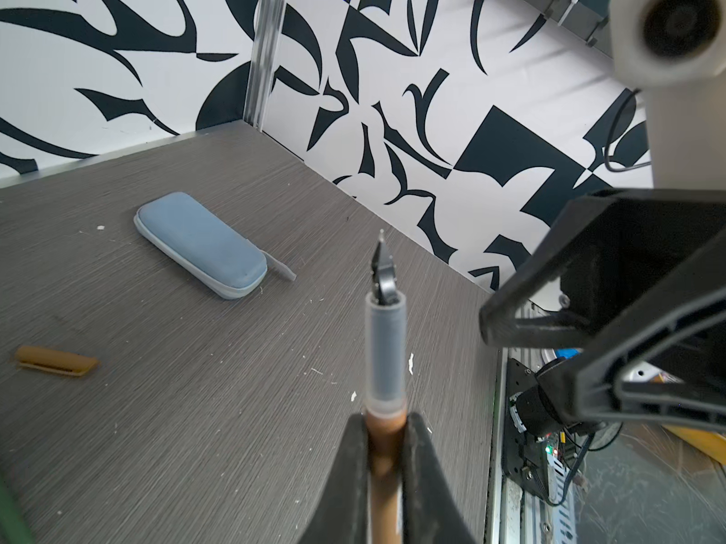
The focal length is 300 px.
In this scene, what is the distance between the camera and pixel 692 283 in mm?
76

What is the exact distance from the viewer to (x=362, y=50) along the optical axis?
591mm

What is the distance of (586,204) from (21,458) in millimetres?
431

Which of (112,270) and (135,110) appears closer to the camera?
(112,270)

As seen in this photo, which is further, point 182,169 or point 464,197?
point 464,197

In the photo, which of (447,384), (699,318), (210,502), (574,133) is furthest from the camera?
(574,133)

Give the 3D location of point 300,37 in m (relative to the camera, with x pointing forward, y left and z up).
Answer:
(0.628, 0.129, 0.459)

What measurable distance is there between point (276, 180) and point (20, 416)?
46.0cm

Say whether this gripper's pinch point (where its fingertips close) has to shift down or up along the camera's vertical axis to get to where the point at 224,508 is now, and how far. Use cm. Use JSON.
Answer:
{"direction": "down", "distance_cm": 15.3}

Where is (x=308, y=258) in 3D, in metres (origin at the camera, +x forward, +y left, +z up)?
(0.525, 0.090, 0.023)

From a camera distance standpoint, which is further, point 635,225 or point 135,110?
point 135,110

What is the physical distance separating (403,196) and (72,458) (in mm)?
634

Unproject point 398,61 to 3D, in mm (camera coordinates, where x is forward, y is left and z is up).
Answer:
(574, -70, 384)

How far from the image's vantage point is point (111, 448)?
0.29 metres

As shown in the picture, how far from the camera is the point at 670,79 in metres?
0.10

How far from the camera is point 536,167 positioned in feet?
1.86

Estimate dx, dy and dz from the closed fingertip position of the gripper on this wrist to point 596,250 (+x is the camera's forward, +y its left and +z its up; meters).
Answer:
(0.028, -0.095, 0.056)

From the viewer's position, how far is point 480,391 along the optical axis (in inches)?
19.32

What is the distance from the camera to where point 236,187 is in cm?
56.3

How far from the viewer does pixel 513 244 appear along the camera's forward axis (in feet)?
2.17

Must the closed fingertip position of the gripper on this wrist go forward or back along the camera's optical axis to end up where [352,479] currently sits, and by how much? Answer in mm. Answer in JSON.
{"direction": "back", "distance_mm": 33}

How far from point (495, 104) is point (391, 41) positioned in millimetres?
229

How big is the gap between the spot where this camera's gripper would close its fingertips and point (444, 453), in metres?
0.37

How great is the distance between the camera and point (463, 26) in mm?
505

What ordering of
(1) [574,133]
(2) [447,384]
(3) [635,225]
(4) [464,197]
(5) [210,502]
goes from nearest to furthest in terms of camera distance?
1. (3) [635,225]
2. (5) [210,502]
3. (2) [447,384]
4. (1) [574,133]
5. (4) [464,197]

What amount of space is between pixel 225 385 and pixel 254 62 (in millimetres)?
639

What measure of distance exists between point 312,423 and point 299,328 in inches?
4.67
